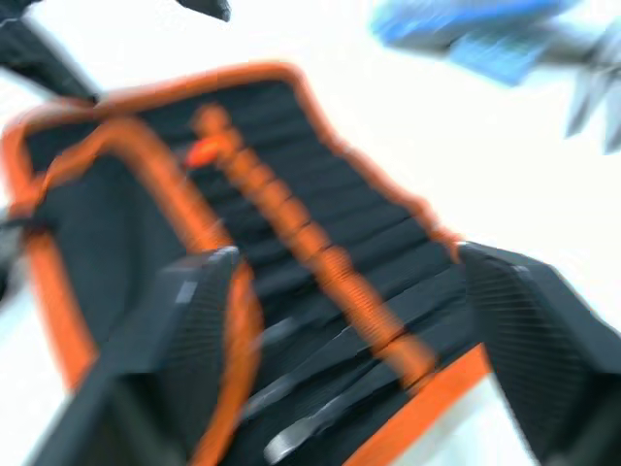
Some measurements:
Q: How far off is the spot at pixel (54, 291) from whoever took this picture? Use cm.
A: 14.2 cm
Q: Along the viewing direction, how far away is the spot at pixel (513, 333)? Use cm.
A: 7.5 cm
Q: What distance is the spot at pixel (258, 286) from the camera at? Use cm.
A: 15.3 cm
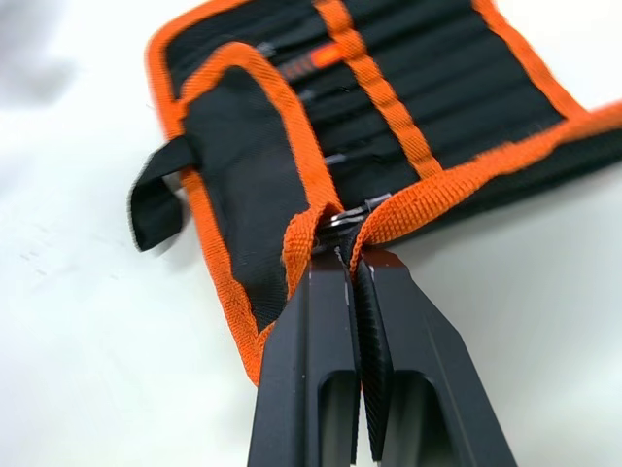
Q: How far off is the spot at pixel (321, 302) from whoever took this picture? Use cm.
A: 6.9 cm
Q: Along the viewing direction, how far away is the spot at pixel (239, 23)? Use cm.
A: 17.9 cm
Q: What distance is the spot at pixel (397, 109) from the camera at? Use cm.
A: 15.9 cm
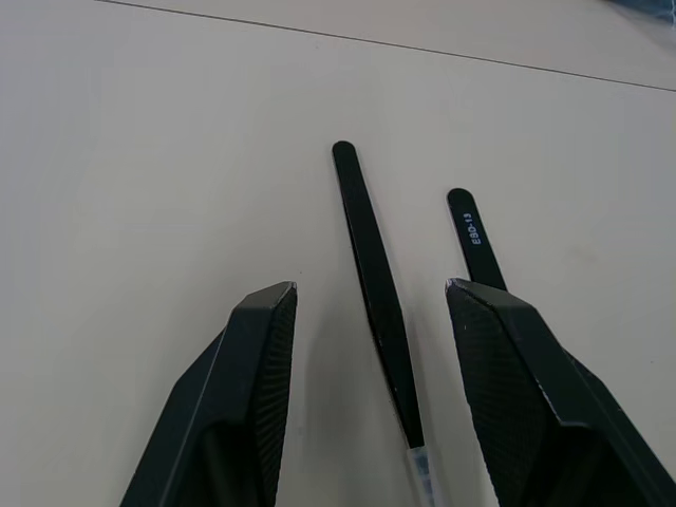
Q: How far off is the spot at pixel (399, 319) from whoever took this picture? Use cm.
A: 12.3 cm
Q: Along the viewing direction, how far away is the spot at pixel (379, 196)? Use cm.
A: 15.3 cm
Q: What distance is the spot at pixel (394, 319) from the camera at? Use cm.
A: 12.3 cm
